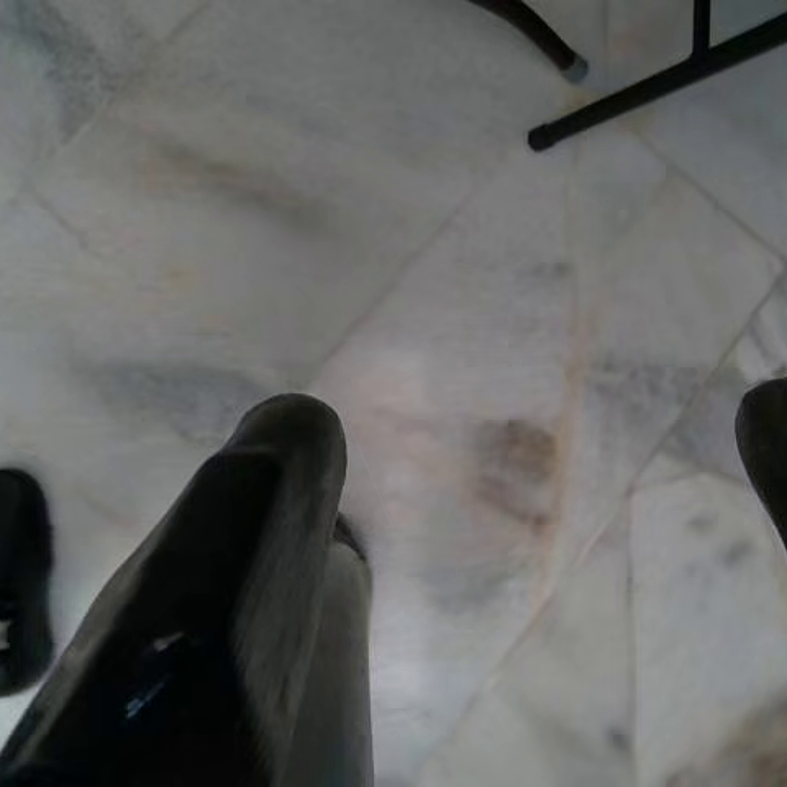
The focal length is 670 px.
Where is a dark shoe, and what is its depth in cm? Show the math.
Position in the image: (7, 574)
Edge pixels: (5, 469), (5, 696)
Size in pixels = 696 - 469 = 227 px
True size ≈ 19.1 cm
Depth = focal length · true size / size in pixels = 670 · 19.1 / 227 = 56.4 cm
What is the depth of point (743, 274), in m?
0.72
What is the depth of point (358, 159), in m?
0.66
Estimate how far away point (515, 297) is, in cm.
67.9
